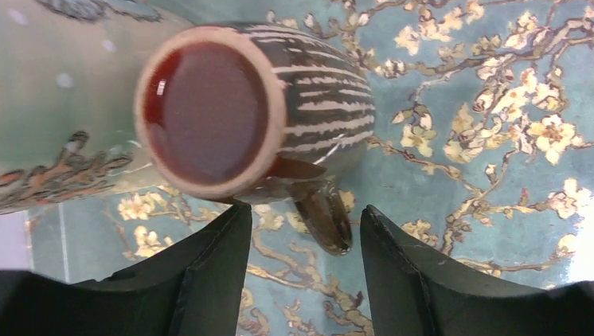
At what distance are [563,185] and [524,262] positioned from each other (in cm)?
3.6

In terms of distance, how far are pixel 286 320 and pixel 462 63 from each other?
152 mm

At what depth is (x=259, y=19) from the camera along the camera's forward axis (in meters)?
0.164

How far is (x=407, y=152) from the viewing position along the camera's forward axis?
15.3 cm

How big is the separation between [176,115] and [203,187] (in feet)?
0.064

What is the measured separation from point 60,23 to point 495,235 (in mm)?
176

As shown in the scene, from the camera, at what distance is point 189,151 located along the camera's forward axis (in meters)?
0.088

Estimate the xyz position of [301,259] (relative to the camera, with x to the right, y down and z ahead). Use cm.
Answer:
(0.2, 4.7, 17.6)

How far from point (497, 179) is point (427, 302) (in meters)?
0.098

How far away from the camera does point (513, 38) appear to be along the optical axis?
0.134 metres

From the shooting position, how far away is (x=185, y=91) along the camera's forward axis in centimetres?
8.7

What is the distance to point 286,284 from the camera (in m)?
0.181

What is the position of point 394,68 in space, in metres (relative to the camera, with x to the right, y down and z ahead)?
(0.043, -0.044, 0.149)

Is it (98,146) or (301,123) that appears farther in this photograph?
(98,146)

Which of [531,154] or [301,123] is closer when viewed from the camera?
[301,123]

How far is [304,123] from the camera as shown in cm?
8.7

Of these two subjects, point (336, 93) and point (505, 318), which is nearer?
point (505, 318)

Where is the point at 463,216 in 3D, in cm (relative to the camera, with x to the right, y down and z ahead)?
(7.3, 2.2, 14.9)

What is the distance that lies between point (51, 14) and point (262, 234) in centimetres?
12.5

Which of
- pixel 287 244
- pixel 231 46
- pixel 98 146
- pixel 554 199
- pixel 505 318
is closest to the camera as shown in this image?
pixel 505 318

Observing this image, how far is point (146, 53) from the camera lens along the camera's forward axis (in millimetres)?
128

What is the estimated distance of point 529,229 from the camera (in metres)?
0.142

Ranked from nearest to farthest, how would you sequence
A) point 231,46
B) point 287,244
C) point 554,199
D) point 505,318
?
1. point 505,318
2. point 231,46
3. point 554,199
4. point 287,244
